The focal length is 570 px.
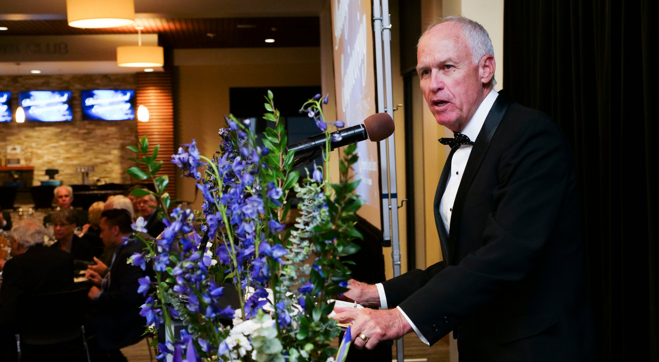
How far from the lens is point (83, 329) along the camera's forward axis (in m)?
4.04

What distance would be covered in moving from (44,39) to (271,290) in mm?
11434

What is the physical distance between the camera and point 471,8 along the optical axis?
9.83 ft

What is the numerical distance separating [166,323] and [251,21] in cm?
968

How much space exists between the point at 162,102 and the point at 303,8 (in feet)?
15.8

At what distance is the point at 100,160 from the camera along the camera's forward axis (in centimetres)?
1255

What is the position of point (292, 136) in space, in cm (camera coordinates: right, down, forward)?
(-91, -109, 1405)

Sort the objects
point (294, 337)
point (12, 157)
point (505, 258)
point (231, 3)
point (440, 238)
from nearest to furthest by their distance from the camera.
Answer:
point (294, 337) < point (505, 258) < point (440, 238) < point (231, 3) < point (12, 157)

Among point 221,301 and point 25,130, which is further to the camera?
point 25,130

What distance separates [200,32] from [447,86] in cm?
990

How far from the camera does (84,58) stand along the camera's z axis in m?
10.7

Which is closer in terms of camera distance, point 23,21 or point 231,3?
point 231,3

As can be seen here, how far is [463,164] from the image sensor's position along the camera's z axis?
5.25ft

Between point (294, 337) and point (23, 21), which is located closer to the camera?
point (294, 337)

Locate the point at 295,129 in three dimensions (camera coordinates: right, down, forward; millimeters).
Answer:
(-810, -1236, 13781)

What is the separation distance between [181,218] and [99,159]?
42.1ft

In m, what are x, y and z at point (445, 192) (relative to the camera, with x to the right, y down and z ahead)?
(0.34, 0.03, 1.67)

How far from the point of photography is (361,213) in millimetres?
5219

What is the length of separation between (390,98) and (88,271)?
9.91ft

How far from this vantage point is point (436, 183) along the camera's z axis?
19.0ft

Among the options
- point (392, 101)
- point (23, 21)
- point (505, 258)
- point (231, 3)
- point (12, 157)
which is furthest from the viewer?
point (12, 157)

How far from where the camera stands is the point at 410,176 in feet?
21.4

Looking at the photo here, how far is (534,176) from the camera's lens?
1.30 metres
